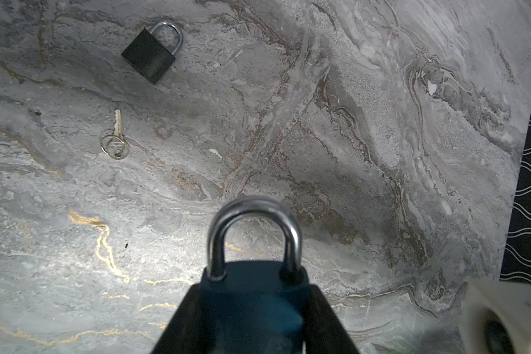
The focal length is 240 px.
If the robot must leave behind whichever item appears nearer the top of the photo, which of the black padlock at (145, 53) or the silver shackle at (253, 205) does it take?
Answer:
The silver shackle.
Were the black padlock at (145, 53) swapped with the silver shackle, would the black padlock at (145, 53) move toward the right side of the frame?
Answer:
Yes.
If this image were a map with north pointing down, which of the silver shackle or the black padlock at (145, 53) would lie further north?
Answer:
The silver shackle.
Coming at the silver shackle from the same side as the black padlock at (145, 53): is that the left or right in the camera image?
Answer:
Left.
